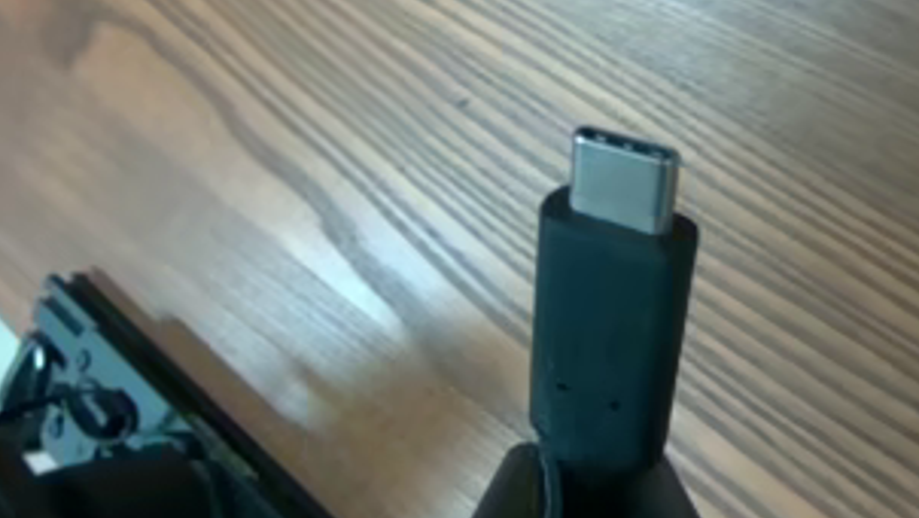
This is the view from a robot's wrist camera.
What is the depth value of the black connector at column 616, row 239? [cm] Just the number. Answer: 8
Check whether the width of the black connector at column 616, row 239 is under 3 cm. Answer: Yes
